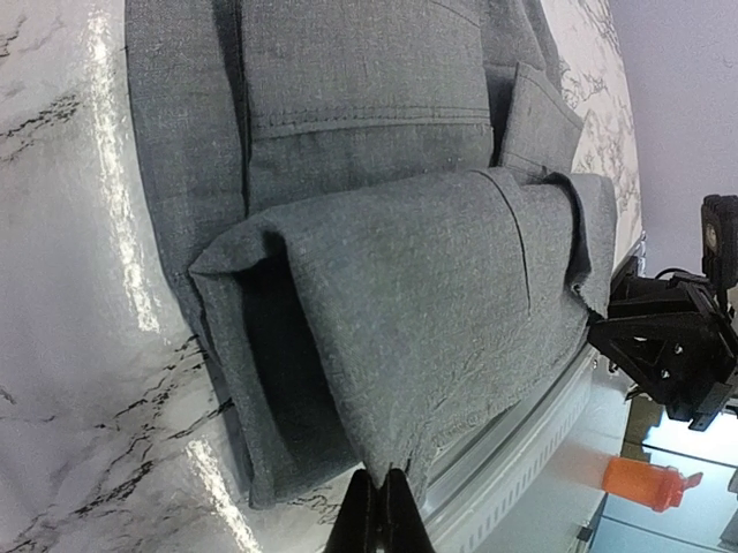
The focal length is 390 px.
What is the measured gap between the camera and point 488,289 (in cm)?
11.6

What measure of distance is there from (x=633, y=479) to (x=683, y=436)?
218.6 cm

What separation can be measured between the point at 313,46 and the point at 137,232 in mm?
68

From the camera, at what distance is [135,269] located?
3.47 inches

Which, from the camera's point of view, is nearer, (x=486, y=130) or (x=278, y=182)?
(x=278, y=182)

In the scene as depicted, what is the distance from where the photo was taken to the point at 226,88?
3.63 inches

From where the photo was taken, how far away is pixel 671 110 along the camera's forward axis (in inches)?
16.93

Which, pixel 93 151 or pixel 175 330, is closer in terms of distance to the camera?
pixel 93 151

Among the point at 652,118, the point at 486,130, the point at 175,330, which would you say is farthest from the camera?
the point at 652,118

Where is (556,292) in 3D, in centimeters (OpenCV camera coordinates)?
(7.8, 0.3, 15.6)

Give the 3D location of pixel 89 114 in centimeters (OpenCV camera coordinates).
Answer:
(-7.3, -4.3, 7.4)

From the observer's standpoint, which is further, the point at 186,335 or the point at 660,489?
the point at 660,489

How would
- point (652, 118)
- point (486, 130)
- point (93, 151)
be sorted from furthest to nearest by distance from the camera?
point (652, 118) → point (486, 130) → point (93, 151)

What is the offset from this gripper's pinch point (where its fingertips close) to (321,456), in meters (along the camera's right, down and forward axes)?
(-0.019, 0.002, 0.023)

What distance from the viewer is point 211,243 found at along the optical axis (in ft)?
0.311

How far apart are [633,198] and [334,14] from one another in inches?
20.97

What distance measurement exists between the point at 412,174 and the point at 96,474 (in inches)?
5.41

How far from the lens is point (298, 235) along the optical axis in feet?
0.249

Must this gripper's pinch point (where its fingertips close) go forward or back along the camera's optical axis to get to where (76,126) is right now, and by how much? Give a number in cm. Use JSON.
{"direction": "back", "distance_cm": 2.1}

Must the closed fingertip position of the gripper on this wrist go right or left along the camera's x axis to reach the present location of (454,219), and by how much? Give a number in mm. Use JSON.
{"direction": "right", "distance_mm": 21}

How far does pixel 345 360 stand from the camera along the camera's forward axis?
0.082m

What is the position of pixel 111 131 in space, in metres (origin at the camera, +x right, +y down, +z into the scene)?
(-0.068, -0.039, 0.079)

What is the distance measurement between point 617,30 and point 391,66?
0.603 metres

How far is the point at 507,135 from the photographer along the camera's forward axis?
0.155 meters

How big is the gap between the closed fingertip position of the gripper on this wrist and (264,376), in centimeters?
4.3

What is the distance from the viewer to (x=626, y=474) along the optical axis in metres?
0.575

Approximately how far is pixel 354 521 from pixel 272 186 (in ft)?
0.275
